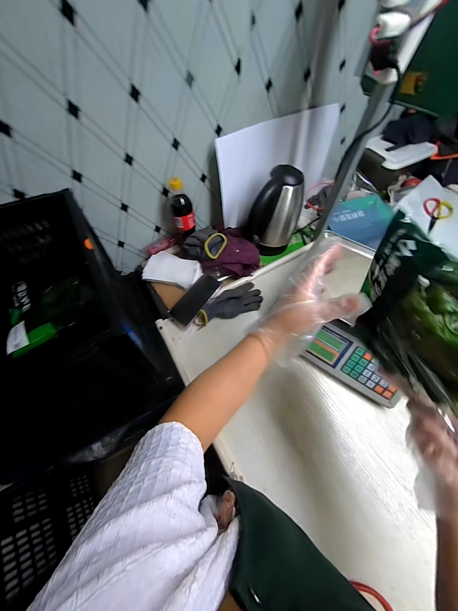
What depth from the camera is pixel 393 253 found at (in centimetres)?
26.6

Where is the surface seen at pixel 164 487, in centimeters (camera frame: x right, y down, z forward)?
(-5.6, 15.8, 18.8)

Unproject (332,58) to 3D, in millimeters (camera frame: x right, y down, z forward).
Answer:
(260, -620, 545)

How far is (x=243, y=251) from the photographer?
628 mm

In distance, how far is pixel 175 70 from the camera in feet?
1.36

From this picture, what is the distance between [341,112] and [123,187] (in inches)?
28.38

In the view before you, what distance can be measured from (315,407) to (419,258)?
391 mm

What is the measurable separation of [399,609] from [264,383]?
0.40 m

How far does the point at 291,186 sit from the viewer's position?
566 mm

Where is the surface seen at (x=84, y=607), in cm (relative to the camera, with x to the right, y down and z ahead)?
(-6.8, 14.3, 10.3)

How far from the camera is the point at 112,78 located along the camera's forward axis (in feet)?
1.25

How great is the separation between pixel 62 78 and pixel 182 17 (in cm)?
22.7

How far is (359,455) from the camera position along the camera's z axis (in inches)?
18.17

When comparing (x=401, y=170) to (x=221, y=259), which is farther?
(x=401, y=170)

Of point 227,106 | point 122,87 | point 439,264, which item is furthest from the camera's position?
point 227,106

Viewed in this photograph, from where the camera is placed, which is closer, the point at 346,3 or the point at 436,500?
the point at 436,500

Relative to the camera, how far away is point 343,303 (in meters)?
0.25

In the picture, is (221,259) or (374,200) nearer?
(221,259)

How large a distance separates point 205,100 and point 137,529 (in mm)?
688

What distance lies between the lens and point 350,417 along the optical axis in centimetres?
49.5

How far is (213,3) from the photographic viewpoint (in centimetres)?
37.3

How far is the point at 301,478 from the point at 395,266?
0.44m

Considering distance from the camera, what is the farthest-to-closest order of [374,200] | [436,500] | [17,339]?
1. [374,200]
2. [17,339]
3. [436,500]
